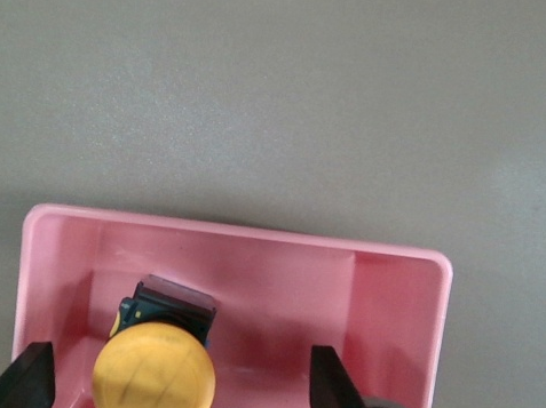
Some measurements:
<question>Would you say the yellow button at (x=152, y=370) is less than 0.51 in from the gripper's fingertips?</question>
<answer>No</answer>
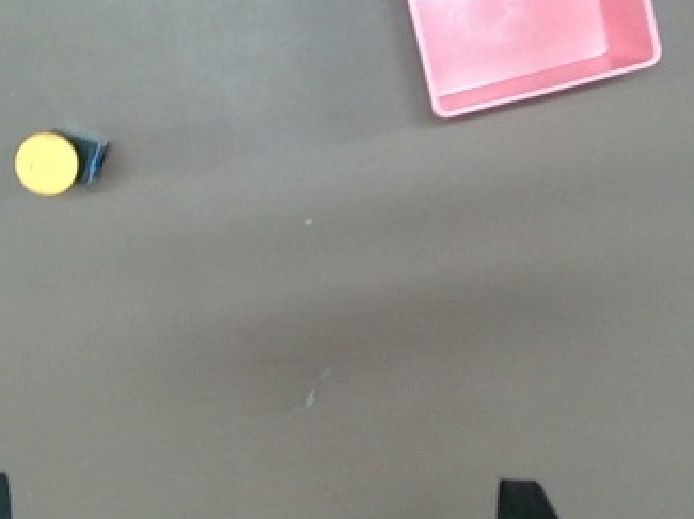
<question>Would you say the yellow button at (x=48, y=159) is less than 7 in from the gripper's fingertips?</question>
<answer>No</answer>
